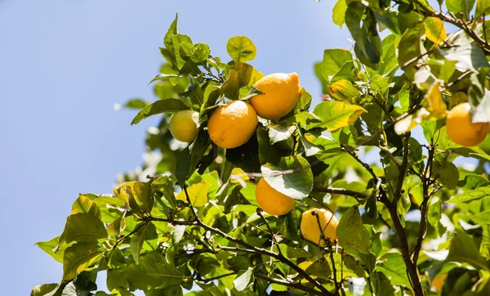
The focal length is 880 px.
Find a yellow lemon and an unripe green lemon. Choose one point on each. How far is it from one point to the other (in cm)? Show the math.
Yellow lemon: at (232, 124), depth ≈ 112.7 cm
Unripe green lemon: at (184, 125), depth ≈ 118.6 cm
Gap in the image plane ≈ 6.5 cm
Depth gap = 118.6 - 112.7 = 5.9 cm
Total distance = √(gap in the image plane² + depth gap²) = √(6.5² + 5.9²) = 8.8 cm
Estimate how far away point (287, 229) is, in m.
1.309
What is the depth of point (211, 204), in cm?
135.9
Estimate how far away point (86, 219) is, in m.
1.228
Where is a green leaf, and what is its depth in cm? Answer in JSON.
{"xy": [152, 272], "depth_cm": 126.6}
